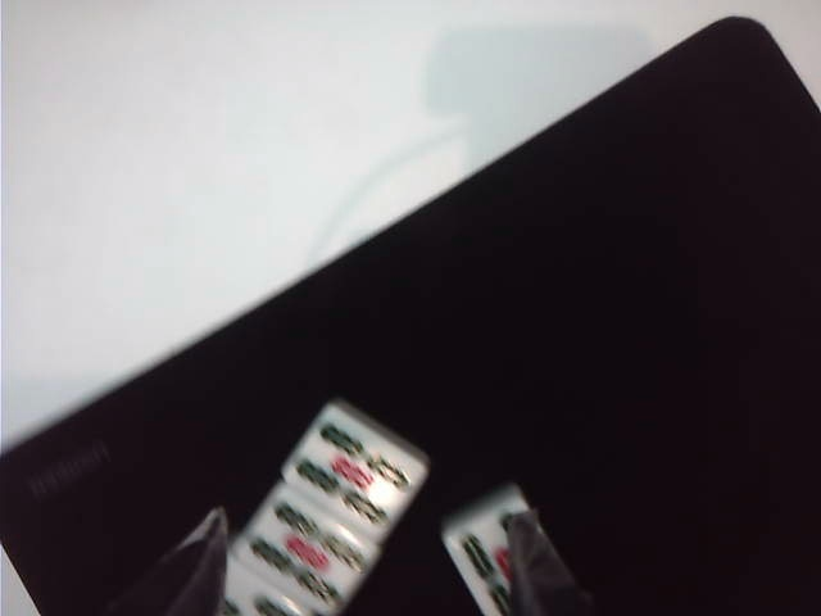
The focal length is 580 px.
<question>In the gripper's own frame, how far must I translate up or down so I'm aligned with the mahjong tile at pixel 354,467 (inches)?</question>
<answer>2.9 inches down.</answer>
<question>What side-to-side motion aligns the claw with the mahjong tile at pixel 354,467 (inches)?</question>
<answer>0.6 inches to the left.</answer>
